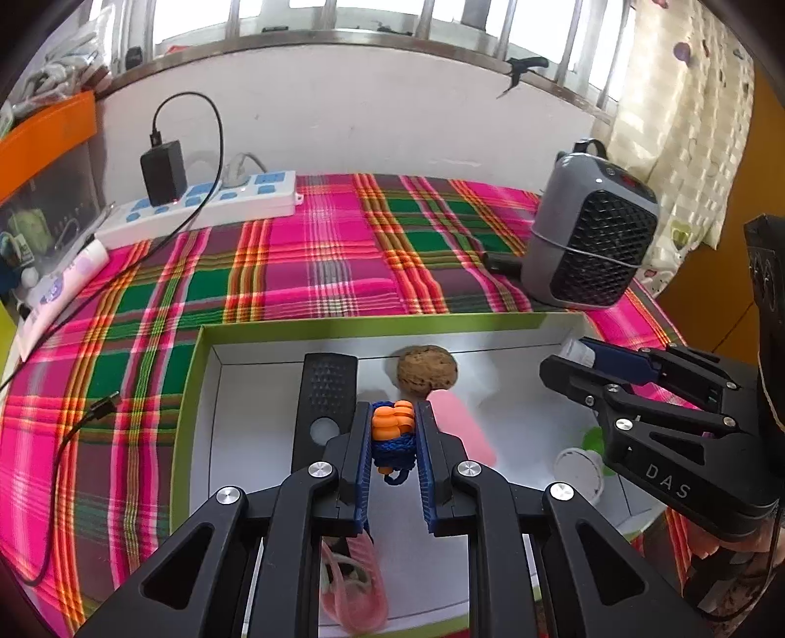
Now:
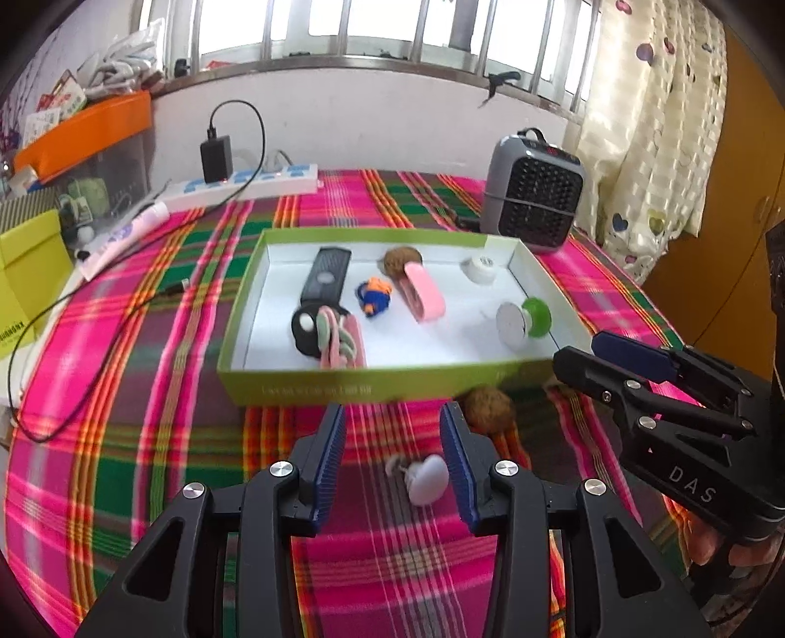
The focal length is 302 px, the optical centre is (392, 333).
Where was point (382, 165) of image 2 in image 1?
[379, 167]
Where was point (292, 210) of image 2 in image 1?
[258, 247]
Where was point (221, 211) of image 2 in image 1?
[168, 249]
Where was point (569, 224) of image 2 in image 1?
[631, 277]
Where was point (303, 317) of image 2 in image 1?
hidden
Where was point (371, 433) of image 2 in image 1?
out of view
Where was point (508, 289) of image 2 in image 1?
hidden
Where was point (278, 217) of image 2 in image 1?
[239, 260]
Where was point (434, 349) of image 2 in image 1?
hidden
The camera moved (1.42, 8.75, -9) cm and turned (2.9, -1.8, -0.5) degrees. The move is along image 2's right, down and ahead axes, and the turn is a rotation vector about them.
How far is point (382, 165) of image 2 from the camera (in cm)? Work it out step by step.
Same point in image 1: (379, 167)
Lens distortion: too large to triangulate
Depth by eye ≈ 53.0 cm
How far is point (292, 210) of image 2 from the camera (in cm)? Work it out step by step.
Same point in image 1: (258, 247)
Lens distortion: too large to triangulate
Depth by eye ≈ 33.5 cm
